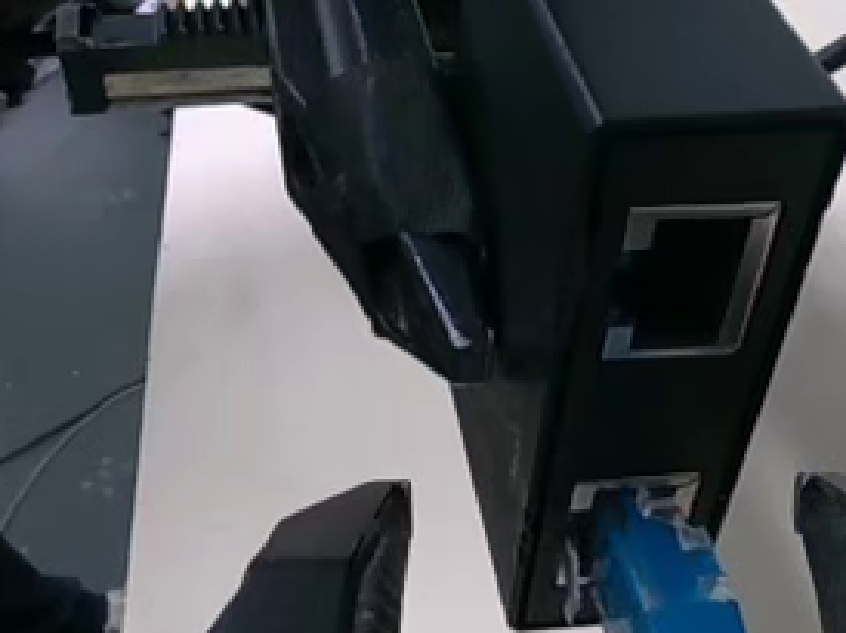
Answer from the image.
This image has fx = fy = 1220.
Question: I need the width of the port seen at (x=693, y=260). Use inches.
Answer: 0.5 inches

